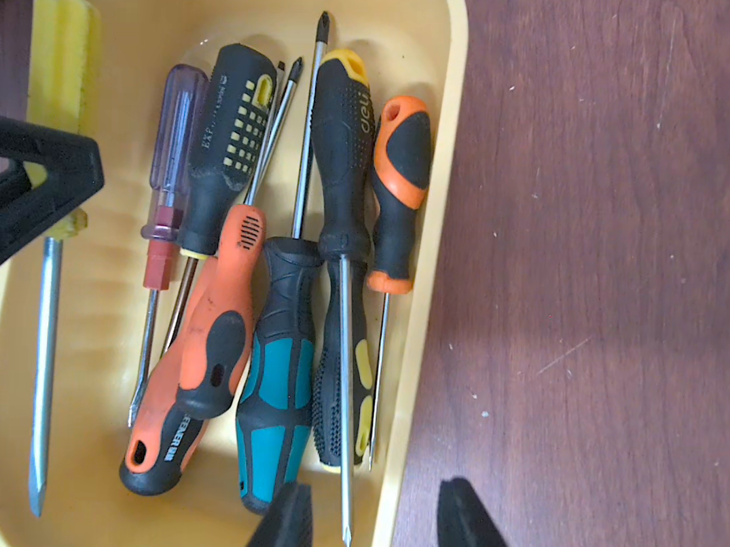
tool tip to the orange-and-black screwdriver @ (402, 156) along axis (centimeters): 12.1
EE-frame delta to the black grip @ (225, 142) (centimeters): 7.0 to the left, 3.7 up, 13.8 forward
left/right shift for the orange-and-black screwdriver @ (402, 156) (centimeters): 0.8 to the right
wrist cam up-down from the tool axis to the orange-and-black screwdriver @ (402, 156) (centimeters): 3.6 up
